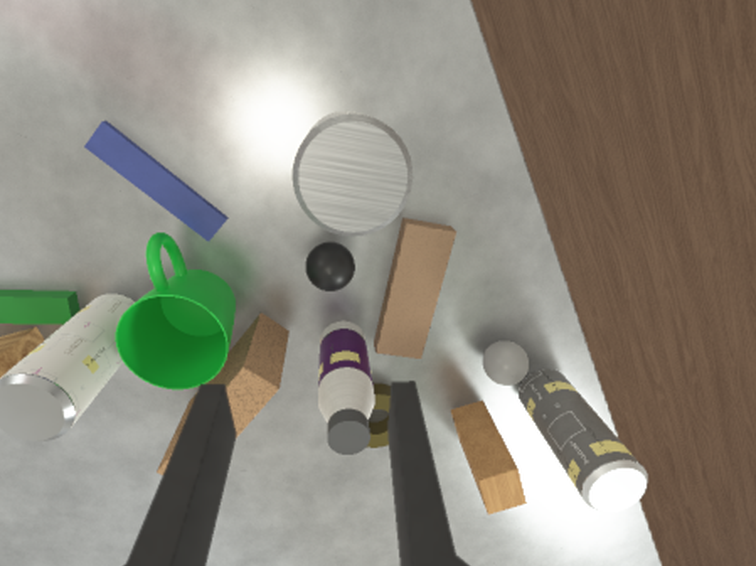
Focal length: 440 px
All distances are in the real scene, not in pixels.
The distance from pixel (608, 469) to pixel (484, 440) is 11.0cm.
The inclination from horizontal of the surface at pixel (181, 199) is 1 deg.
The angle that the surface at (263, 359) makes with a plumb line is 0 deg.
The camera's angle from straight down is 23 deg.
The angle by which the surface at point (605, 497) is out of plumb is 90 deg.
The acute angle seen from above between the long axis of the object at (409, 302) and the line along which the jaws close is 79 deg.
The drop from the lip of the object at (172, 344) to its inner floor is 7.1cm.
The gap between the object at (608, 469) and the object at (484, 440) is 3.6cm.
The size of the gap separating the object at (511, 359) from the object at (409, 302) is 6.1cm.
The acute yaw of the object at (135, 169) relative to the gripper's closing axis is 42 deg.
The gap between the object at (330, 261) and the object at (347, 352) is 4.3cm.
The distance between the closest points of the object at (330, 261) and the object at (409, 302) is 3.5cm.
